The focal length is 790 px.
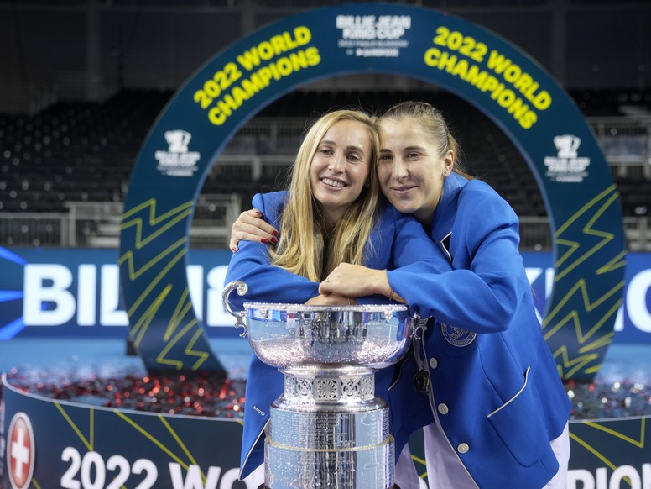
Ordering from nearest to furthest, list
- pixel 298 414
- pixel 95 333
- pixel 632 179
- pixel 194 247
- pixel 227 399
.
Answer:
1. pixel 298 414
2. pixel 227 399
3. pixel 95 333
4. pixel 194 247
5. pixel 632 179

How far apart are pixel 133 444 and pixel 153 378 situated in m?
2.89

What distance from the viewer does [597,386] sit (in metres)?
5.75

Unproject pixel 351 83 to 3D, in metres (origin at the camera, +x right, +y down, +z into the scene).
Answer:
(0.54, -3.39, 16.72)

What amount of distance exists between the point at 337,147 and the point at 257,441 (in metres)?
0.71

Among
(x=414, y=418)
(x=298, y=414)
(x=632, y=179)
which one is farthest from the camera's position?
(x=632, y=179)

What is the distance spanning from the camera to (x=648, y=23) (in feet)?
51.8

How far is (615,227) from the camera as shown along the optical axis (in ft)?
17.5

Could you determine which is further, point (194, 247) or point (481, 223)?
point (194, 247)

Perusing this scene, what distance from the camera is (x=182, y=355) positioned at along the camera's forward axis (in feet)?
18.2

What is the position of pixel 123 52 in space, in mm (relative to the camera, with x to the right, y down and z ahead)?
(-4168, -3960, 16393)

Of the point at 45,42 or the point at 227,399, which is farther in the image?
the point at 45,42

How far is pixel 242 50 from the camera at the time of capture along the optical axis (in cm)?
556

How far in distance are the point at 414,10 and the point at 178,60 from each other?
39.0 ft

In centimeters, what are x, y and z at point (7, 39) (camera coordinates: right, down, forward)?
(-642, -413, 1605)

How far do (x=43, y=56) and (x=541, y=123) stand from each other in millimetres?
13287

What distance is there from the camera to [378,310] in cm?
149

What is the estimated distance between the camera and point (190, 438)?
2.82 meters

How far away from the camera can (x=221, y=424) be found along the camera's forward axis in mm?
2804

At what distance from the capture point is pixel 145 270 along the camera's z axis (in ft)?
18.0

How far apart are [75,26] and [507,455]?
640 inches

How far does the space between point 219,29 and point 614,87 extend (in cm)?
813

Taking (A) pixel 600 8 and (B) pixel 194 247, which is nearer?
(B) pixel 194 247
